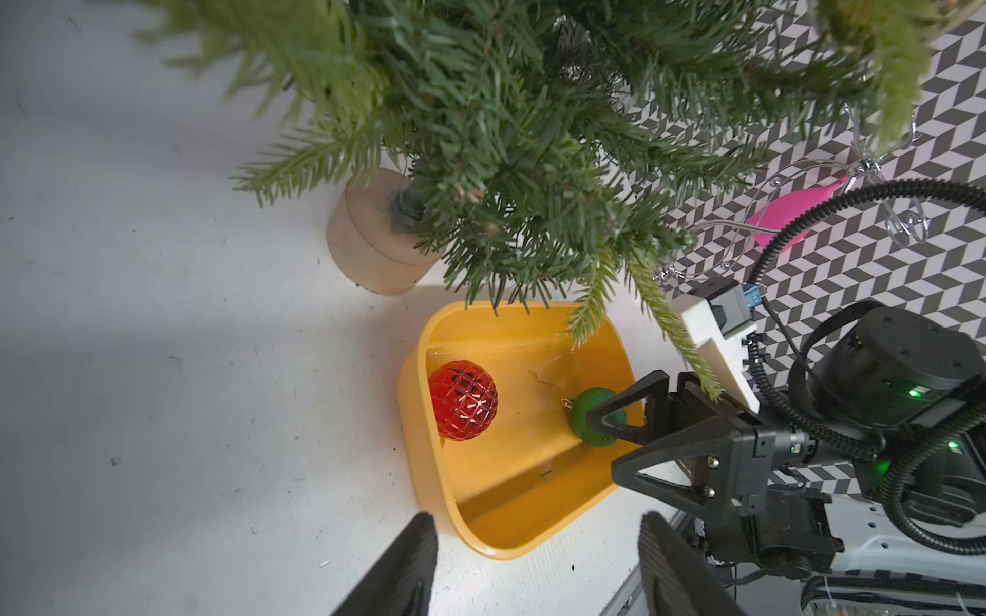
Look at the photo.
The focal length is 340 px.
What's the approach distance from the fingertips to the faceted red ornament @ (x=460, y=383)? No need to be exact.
About 6 in.
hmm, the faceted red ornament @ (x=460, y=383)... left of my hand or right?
Looks like left.
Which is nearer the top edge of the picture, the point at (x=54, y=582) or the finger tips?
The finger tips are nearer the top of the picture than the point at (x=54, y=582).
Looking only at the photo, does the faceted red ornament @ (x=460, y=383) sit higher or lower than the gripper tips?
The faceted red ornament @ (x=460, y=383) is higher in the photo.
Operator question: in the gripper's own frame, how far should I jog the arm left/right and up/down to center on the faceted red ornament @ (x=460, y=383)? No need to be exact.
It's 2 in left and 3 in down in the gripper's frame.
